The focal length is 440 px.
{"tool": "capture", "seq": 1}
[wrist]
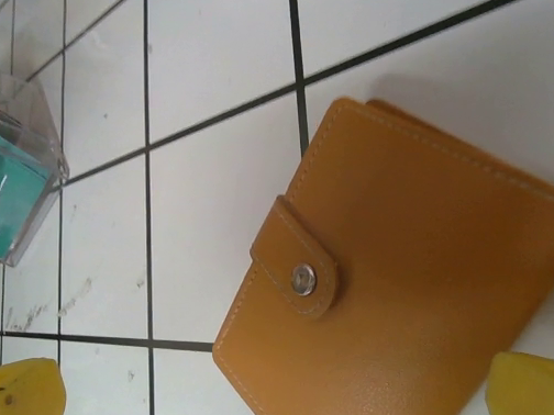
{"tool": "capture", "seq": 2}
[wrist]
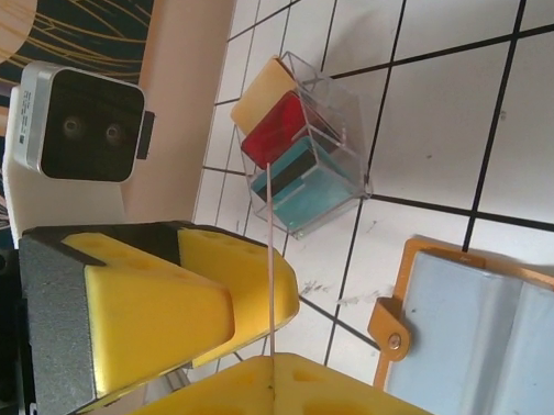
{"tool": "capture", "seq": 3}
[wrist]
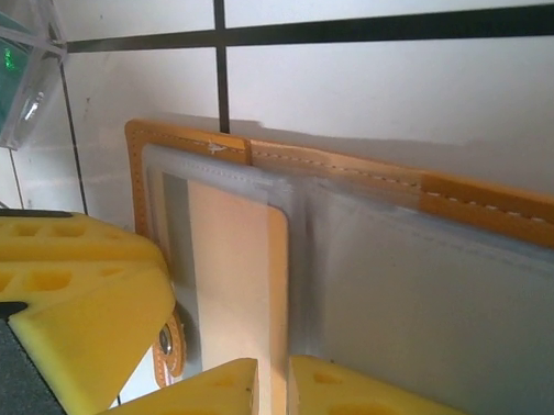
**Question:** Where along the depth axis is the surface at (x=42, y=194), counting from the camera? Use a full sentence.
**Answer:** The estimated depth of the surface at (x=42, y=194) from the camera is 22.9 cm.

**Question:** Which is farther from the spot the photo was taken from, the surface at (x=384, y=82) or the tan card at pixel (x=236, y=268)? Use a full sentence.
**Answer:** In this photo, of the surface at (x=384, y=82) and the tan card at pixel (x=236, y=268), the more distant one is the tan card at pixel (x=236, y=268).

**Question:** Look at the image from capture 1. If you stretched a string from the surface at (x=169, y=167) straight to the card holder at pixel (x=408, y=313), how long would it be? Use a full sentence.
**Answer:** In the real scene, the surface at (x=169, y=167) and the card holder at pixel (x=408, y=313) are separated by 14.1 cm, point to point.

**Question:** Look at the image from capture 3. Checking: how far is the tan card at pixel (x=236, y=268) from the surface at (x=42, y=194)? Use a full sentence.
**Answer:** Measured point to point, the tan card at pixel (x=236, y=268) and the surface at (x=42, y=194) are 17.1 cm apart.

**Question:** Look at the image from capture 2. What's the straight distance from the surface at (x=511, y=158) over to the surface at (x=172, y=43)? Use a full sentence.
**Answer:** From the surface at (x=511, y=158) to the surface at (x=172, y=43) it is 62.0 cm.

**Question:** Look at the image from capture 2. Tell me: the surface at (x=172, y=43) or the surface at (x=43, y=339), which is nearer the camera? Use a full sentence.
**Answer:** Between the surface at (x=172, y=43) and the surface at (x=43, y=339), the lens is nearest to the surface at (x=43, y=339).

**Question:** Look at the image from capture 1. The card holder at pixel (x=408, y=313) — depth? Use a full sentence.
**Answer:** The card holder at pixel (x=408, y=313) sits 11.3 cm from the camera.

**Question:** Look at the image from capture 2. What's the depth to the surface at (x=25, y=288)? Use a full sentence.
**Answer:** Measured from the camera, the surface at (x=25, y=288) is 13.2 cm away.

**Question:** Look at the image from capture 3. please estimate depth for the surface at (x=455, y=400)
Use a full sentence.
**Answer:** Seen from the camera, the surface at (x=455, y=400) lies at a depth of 7.2 cm.

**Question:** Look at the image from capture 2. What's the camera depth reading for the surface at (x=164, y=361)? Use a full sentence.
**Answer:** The photo places the surface at (x=164, y=361) at a depth of 11.2 cm.

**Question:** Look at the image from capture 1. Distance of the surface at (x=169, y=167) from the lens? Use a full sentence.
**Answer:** The surface at (x=169, y=167) has a depth from the camera of 21.4 cm.

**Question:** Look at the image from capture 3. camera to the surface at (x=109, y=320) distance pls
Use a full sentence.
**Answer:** The photo places the surface at (x=109, y=320) at a depth of 10.1 cm.

